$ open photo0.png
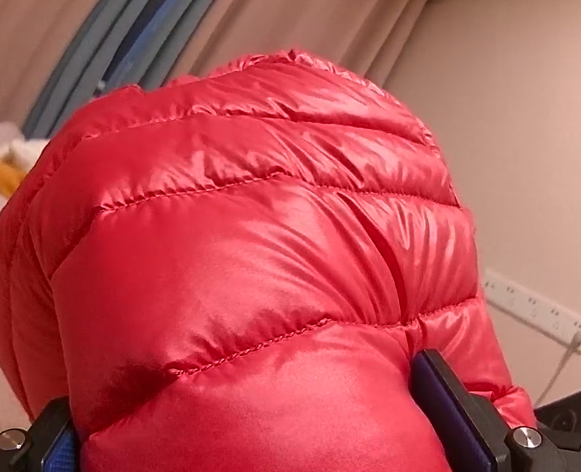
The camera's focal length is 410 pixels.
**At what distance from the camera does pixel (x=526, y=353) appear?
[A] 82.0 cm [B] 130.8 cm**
[A] 82.0 cm

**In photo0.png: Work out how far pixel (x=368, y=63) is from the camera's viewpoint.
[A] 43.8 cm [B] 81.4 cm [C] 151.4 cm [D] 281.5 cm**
[C] 151.4 cm

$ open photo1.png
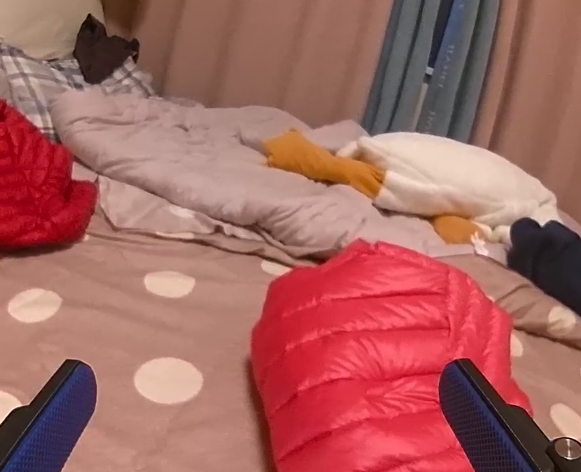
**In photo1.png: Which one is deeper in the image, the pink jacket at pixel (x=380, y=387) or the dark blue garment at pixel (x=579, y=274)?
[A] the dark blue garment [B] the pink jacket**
[A] the dark blue garment

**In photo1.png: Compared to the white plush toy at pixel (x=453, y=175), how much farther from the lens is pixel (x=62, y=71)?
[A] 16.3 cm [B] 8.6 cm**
[A] 16.3 cm

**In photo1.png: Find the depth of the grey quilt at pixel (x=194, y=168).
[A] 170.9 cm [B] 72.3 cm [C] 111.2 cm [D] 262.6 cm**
[B] 72.3 cm

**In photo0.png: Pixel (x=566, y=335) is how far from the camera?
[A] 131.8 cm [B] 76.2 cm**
[B] 76.2 cm

